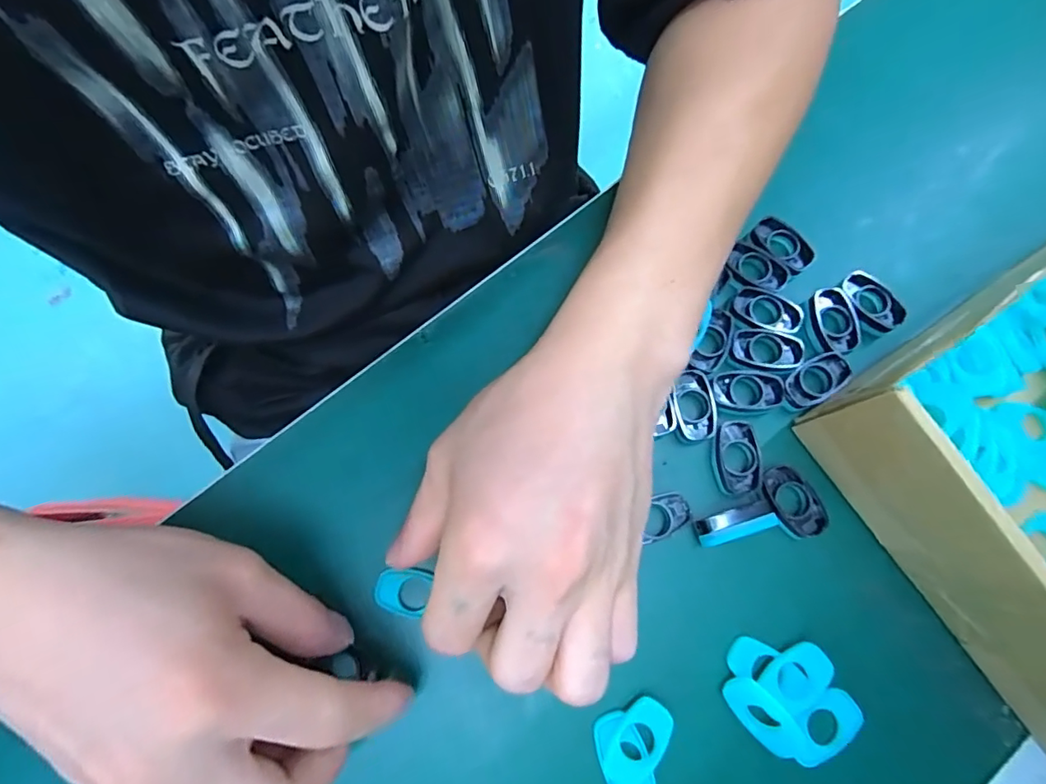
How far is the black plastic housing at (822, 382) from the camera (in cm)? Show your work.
Edges: (787, 406), (846, 360)
Real span ≈ 3.4 cm
Apparent span = √((846 - 787)² + (406 - 360)²) = 75 px
Focal length ≈ 520 px
Depth = focal length · real span / apparent span = 520 · 3.4 / 75 = 23.6 cm
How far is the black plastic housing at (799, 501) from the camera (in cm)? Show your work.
Edges: (773, 467), (815, 535)
Real span ≈ 3.5 cm
Apparent span = √((815 - 773)² + (535 - 467)²) = 80 px
Depth = focal length · real span / apparent span = 520 · 3.5 / 80 = 22.8 cm
